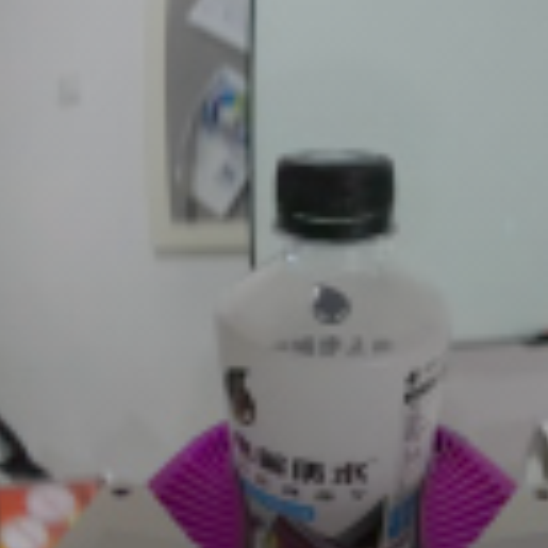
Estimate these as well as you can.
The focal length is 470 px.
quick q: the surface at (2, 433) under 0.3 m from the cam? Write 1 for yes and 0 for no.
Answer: 0
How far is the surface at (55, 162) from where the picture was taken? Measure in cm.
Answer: About 118.5 cm.
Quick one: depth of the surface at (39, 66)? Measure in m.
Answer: About 1.152 m.
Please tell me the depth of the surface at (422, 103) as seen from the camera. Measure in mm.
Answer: About 588 mm.
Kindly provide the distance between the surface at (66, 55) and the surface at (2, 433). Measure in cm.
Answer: About 101.0 cm.
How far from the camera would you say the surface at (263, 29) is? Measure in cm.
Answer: About 63.3 cm.
